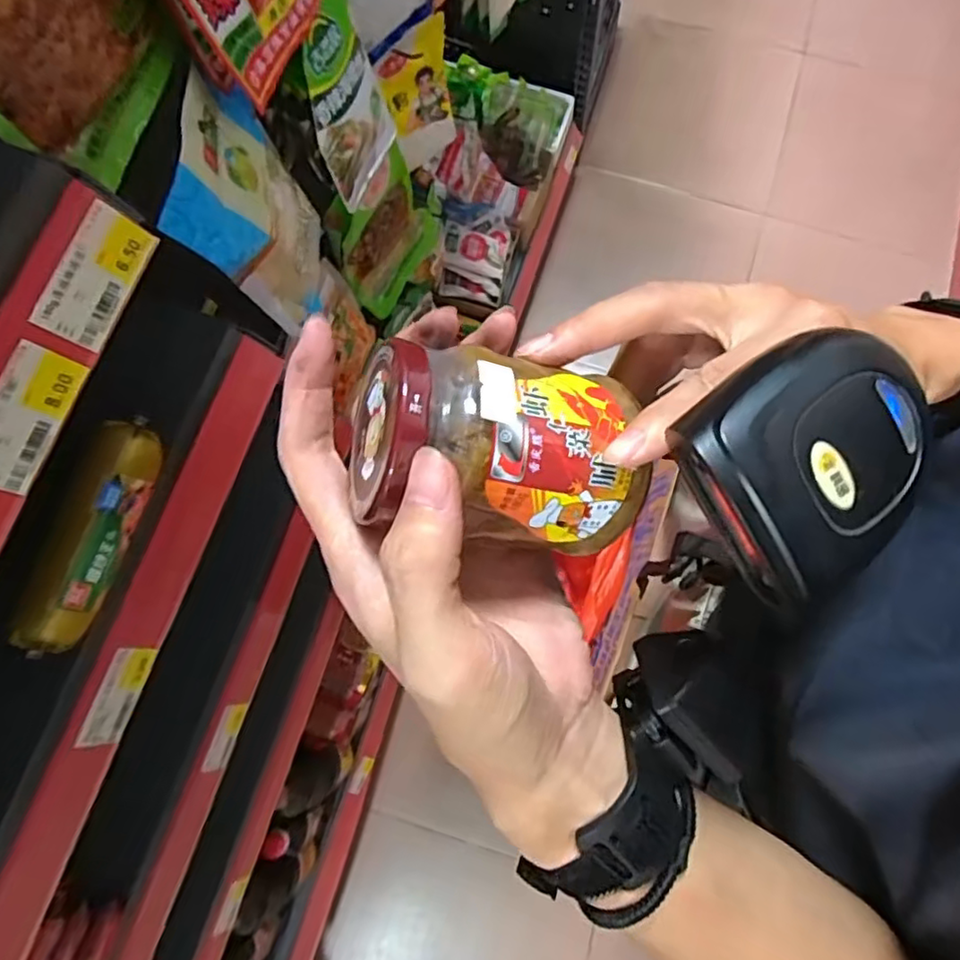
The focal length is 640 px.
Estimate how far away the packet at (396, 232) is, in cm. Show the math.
Edges: (396, 144), (379, 321)
Physical size ≈ 21.4 cm
Size in pixels = √((396 - 379)² + (321 - 144)²) = 178 px
Distance from the camera = focal length × physical size / size in pixels = 640 × 21.4 / 178 = 76.9 cm
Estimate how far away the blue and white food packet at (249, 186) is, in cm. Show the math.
Edges: (192, 69), (293, 335)
Physical size ≈ 21.6 cm
Size in pixels = √((293 - 192)² + (335 - 69)²) = 285 px
Distance from the camera = focal length × physical size / size in pixels = 640 × 21.6 / 285 = 48.5 cm
